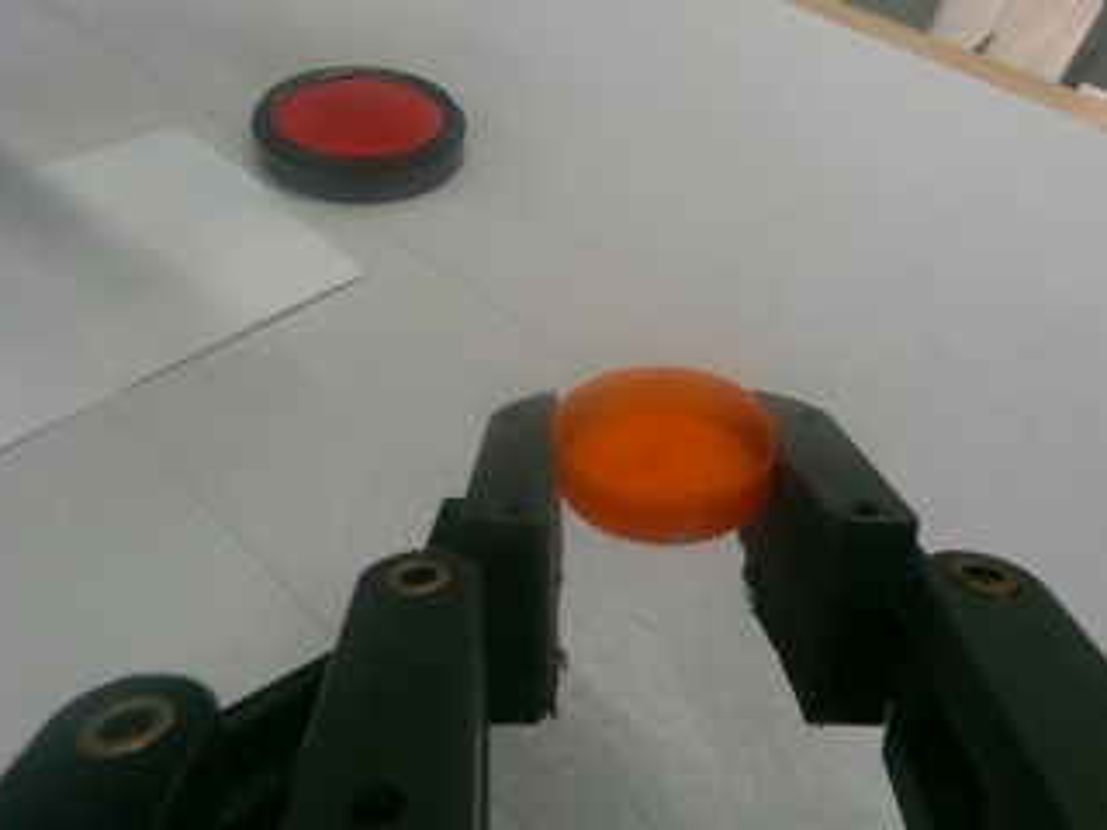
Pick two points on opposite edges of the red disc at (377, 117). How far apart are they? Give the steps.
Actual size ≈ 5.5 cm
Edges: (275, 117), (444, 117)
Size in pixels = 444 - 275 = 169 px
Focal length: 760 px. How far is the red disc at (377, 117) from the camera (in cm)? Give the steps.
Depth = focal length × actual size / size in pixels = 760 × 5.5 / 169 = 24.7 cm
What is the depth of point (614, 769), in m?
0.133
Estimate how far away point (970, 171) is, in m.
0.298
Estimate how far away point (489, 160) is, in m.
0.263
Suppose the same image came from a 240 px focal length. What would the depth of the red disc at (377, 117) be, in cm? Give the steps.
Depth = focal length × actual size / size in pixels = 240 × 5.5 / 169 = 7.8 cm
